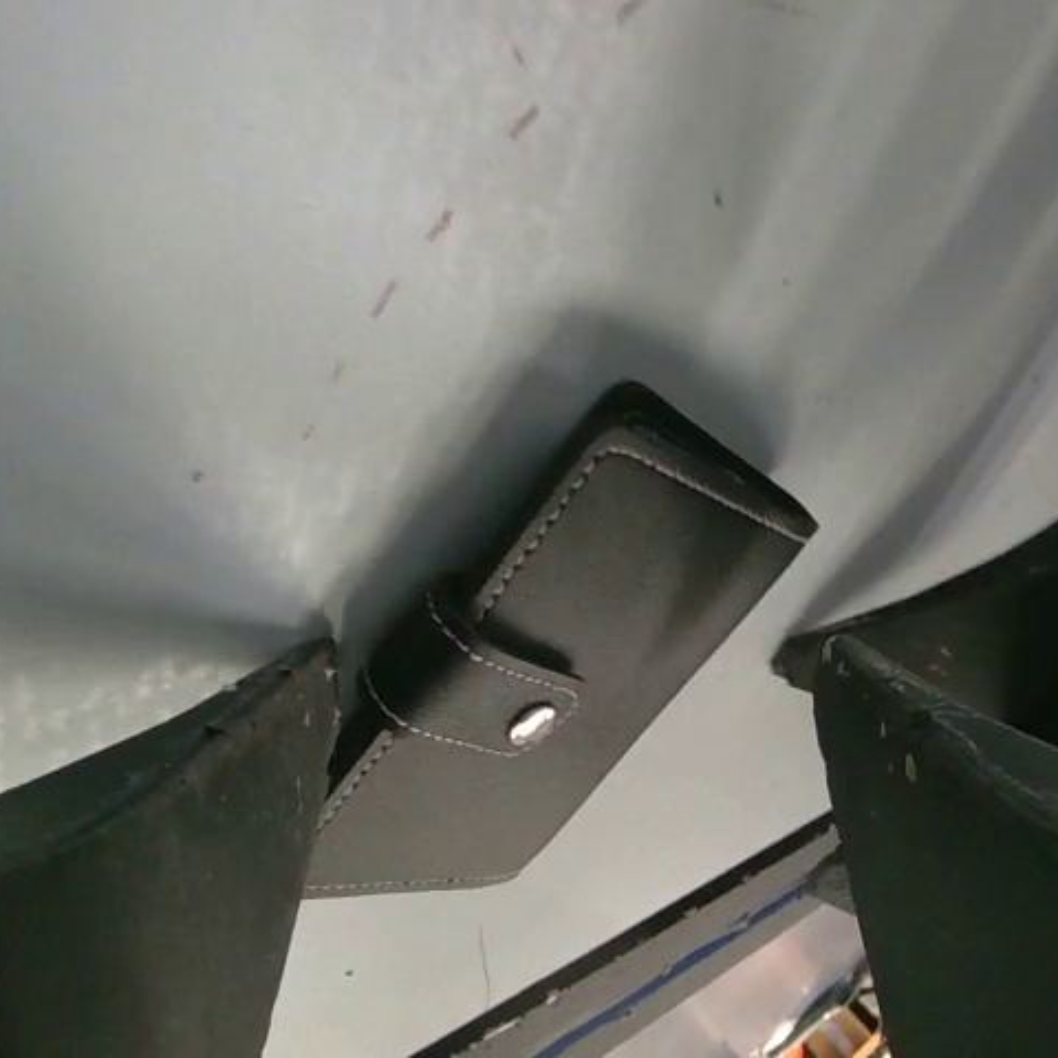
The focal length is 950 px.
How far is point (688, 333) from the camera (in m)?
0.157
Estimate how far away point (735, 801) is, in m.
0.350
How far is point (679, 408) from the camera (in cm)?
16.9
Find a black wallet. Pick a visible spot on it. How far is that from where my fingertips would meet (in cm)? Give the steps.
Where the fingertips would meet: at (567, 652), depth ≈ 14.9 cm
Black wallet: at (534, 660), depth ≈ 16.3 cm
Ahead = object depth - fingertip depth = 16.3 - 14.9 = 1.4 cm
Right of the fingertips ≈ -0.6 cm
Down from the fingertips ≈ 0.3 cm
Total distance = √(ahead² + right² + down²) = √(1.4² + (-0.6)² + 0.3²) = 1.6 cm
